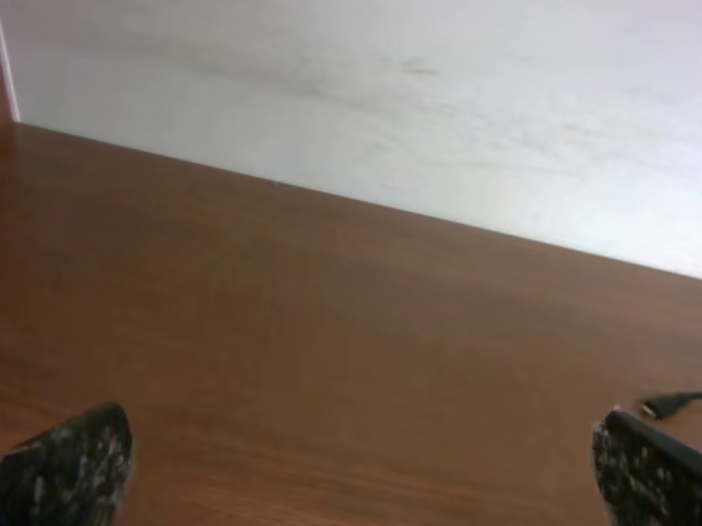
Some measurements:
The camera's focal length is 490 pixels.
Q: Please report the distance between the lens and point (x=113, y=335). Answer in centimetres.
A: about 35.2 centimetres
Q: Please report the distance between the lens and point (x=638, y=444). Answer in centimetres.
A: about 8.2 centimetres
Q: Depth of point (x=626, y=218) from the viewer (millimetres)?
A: about 584 millimetres
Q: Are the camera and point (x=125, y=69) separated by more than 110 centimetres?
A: no
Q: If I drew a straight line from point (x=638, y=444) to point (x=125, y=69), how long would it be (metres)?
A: about 0.672 metres
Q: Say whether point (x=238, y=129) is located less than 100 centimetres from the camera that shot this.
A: yes
